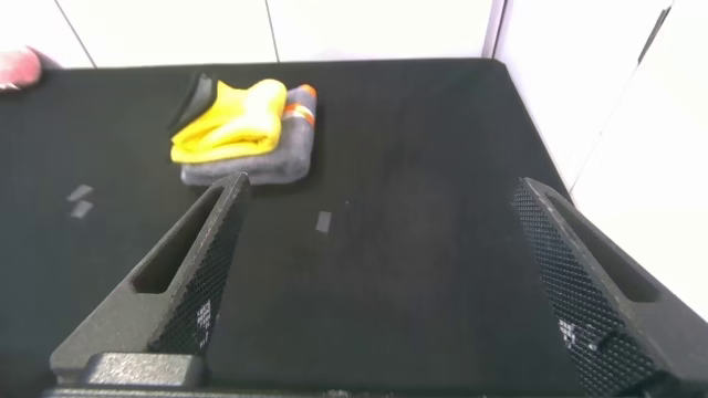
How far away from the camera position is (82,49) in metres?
0.737

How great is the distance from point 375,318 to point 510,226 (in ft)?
0.613

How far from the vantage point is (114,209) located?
45.4 cm

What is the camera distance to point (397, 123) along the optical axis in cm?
55.5

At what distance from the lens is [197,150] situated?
43.4 centimetres

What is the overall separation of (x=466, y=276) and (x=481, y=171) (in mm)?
166

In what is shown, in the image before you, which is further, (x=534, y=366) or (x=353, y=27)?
(x=353, y=27)

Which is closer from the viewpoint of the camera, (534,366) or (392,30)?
(534,366)

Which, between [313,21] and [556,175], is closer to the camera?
[556,175]

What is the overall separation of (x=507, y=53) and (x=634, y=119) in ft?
1.199

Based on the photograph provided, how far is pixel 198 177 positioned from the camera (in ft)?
1.480

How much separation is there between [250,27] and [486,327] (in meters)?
0.664

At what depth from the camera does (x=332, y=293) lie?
0.351 m

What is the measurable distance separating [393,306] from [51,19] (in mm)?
862

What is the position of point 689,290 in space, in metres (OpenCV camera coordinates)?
(0.266, 0.069, 0.279)

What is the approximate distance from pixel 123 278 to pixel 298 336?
8.13 inches

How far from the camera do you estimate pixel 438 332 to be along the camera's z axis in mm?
318

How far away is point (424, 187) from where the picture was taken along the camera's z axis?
17.68 inches

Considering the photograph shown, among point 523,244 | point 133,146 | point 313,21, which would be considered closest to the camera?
point 523,244

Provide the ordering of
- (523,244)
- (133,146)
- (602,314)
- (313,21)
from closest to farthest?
(602,314)
(523,244)
(133,146)
(313,21)

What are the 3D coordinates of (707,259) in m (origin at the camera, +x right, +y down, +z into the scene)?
(0.265, 0.042, 0.265)

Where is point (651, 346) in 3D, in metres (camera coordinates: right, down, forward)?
(0.058, 0.028, 0.068)

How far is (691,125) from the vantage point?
0.273 metres
